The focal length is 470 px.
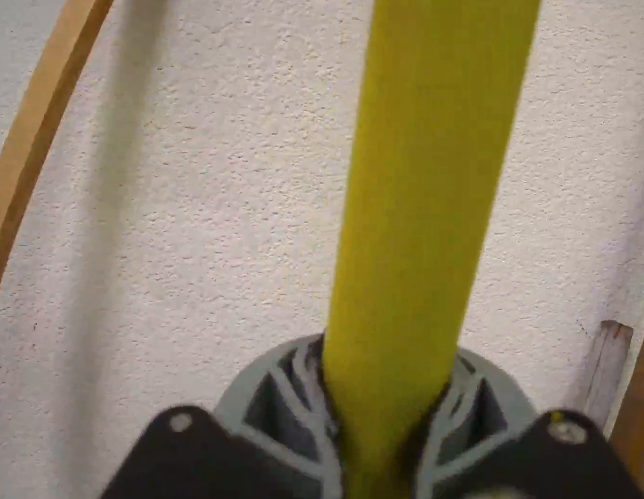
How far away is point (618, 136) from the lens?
30.6 cm

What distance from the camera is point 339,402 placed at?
100mm

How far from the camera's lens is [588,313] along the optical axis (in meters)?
0.326

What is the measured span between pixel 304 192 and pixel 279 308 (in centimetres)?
8.5

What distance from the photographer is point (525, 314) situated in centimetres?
33.1

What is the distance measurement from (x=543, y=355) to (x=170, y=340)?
276mm

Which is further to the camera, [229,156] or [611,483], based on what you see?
[229,156]

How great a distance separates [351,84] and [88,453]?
354 millimetres

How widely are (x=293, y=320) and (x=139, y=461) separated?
0.269 m

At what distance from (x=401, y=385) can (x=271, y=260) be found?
0.249 m

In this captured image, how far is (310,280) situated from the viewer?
337 mm

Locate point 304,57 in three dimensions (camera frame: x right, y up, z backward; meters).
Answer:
(-0.014, 0.133, -0.313)

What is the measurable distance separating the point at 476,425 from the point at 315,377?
0.114 ft

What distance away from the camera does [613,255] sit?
1.046 ft

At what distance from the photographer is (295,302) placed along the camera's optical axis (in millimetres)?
340

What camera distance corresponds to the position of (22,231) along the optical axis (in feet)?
1.152

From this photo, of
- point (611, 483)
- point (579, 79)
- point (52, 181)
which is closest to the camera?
point (611, 483)

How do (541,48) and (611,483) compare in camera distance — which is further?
(541,48)

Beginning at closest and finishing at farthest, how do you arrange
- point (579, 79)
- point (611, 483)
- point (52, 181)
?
point (611, 483), point (579, 79), point (52, 181)

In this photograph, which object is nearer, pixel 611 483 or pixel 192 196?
pixel 611 483

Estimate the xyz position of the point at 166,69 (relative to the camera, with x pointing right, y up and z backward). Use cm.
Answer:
(-11.2, 12.6, -32.3)

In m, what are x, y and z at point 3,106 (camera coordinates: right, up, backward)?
(-0.242, 0.104, -0.334)

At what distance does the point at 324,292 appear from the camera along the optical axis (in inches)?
13.27
